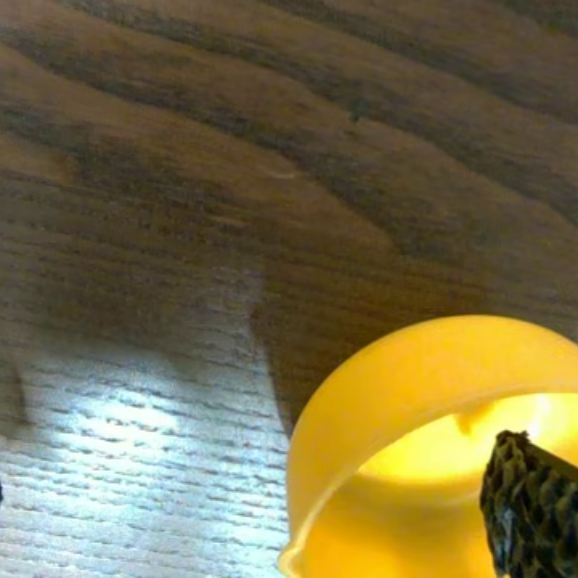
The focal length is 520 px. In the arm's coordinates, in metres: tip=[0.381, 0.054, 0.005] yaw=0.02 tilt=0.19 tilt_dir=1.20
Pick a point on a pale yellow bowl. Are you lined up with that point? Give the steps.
Pale yellow bowl: at (464, 378)
Where the gripper would land: (232, 429)
Error right in the picture ~ 0.030 m
Error up in the picture ~ 0.028 m
Picture right, in the arm's axes = (cos(yaw), sin(yaw)) = (cos(0.02), sin(0.02)) = (1.000, 0.020)
Picture up, in the arm's axes = (-sin(yaw), cos(yaw)) = (-0.020, 1.000)
Move = error right * picture right + error up * picture up = 0.030 * (1.000, 0.020) + 0.028 * (-0.020, 1.000) = (0.029, 0.029) m
Target = tip + move = (0.381, 0.054) + (0.029, 0.029) = (0.410, 0.083) m
Length of the move = sqrt(0.029**2 + 0.029**2) = 0.041 m
Lined up (within 0.02 m)? 0.041 >= 0.02, so no
